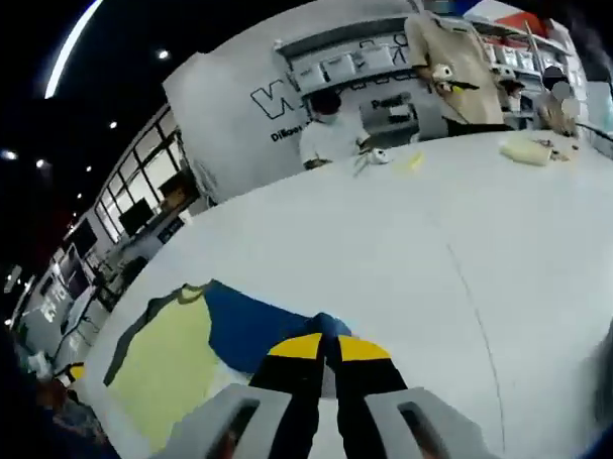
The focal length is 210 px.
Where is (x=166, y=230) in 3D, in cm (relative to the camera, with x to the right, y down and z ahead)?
(-167.9, -0.2, 214.9)

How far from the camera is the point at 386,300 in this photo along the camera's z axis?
0.832 feet

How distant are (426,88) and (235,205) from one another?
2550 millimetres

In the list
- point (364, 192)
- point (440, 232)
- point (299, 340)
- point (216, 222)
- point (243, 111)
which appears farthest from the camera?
point (243, 111)

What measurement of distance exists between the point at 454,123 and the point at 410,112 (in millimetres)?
1236

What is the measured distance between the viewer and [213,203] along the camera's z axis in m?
2.823

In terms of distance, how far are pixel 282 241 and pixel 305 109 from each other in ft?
7.705

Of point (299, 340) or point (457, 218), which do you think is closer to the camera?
point (299, 340)

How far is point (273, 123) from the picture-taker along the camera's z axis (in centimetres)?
244.1

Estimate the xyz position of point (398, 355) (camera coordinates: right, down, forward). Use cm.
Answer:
(9.6, 13.5, 18.4)

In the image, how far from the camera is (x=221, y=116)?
2354 mm

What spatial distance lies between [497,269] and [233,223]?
768 mm

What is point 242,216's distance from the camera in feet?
2.560

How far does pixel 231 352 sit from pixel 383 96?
8.930 ft

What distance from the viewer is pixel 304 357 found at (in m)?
0.081

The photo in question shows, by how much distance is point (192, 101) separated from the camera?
2.195 m

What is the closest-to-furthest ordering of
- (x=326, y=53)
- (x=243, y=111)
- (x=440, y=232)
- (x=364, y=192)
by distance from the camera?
(x=440, y=232)
(x=364, y=192)
(x=326, y=53)
(x=243, y=111)

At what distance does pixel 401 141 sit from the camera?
5.241ft

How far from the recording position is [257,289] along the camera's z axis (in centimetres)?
38.1

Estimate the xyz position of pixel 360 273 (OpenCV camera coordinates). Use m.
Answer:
(0.081, 0.068, 0.314)

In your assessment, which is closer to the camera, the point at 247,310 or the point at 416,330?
the point at 416,330

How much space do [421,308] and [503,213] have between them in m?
0.262

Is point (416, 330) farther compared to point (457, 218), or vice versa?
point (457, 218)
